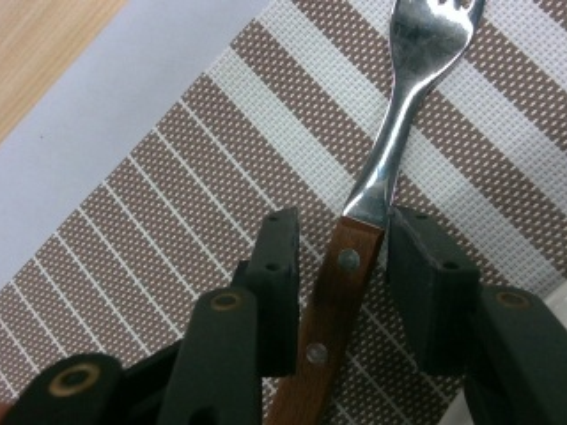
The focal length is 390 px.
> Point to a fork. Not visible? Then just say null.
[381, 169]
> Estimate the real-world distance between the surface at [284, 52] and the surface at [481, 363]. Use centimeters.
9.9 centimeters
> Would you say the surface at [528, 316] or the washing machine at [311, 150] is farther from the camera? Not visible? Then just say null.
null
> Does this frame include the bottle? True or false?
false
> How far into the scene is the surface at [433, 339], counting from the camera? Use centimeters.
6.8 centimeters
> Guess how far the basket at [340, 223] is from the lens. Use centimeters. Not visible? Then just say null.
null
